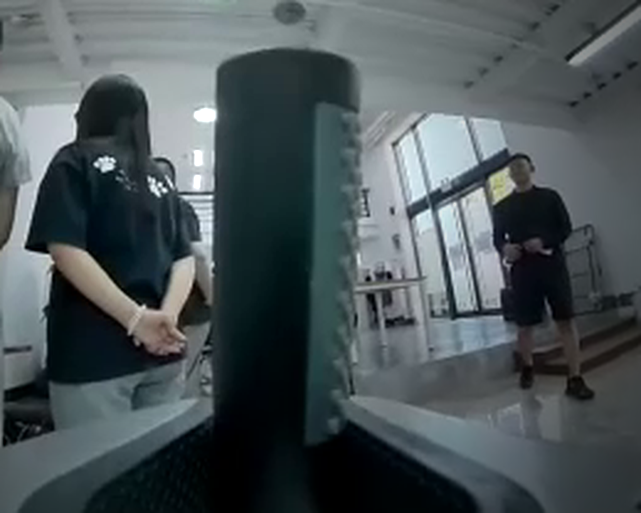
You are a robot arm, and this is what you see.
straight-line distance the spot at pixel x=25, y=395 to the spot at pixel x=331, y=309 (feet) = 10.1
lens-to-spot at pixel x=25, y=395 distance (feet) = 6.9
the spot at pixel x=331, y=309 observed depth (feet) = 0.3
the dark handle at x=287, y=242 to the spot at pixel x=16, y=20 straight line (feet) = 10.3
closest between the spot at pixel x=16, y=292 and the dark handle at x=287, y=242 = dark handle at x=287, y=242
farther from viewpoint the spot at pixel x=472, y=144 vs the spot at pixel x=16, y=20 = spot at pixel x=472, y=144
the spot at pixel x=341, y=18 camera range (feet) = 7.8
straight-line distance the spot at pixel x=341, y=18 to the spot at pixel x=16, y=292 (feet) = 10.0
